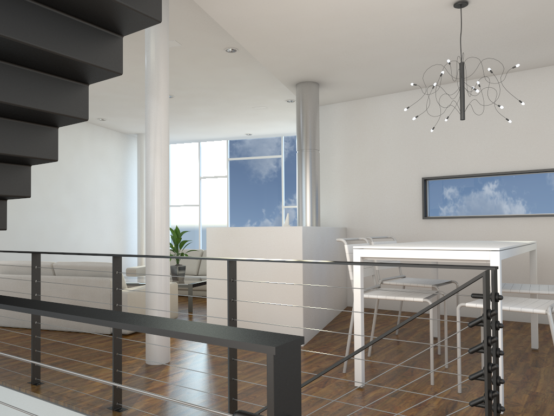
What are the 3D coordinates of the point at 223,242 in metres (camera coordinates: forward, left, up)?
(3.57, 0.40, -0.17)

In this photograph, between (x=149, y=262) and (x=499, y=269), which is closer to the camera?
(x=499, y=269)

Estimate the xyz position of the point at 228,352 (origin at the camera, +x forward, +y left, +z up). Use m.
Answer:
(1.81, 0.18, -0.50)

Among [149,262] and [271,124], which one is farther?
[271,124]

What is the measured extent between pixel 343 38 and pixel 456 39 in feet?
2.74

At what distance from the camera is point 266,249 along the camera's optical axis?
3468 mm

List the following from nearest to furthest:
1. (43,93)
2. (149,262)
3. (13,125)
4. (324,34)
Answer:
(43,93) < (13,125) < (149,262) < (324,34)

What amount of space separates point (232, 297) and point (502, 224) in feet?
10.8

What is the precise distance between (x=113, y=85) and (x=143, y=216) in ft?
9.54

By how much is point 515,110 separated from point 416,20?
5.31 ft

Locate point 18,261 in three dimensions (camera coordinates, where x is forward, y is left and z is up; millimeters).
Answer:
(4204, 2265, -362)

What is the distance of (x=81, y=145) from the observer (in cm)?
683

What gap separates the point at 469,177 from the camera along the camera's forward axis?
4524 millimetres

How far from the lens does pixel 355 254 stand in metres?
2.48

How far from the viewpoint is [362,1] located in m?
2.92

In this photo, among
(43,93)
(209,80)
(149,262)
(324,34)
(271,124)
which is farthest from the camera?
(271,124)

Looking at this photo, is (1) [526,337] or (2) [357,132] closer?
(1) [526,337]

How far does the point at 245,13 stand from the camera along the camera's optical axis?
306 cm

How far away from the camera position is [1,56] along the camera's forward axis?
1848 mm

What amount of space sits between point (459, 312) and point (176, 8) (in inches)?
109

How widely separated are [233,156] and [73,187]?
9.12 ft

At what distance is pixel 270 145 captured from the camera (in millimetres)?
8190

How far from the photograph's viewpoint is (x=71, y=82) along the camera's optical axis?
2.15 meters
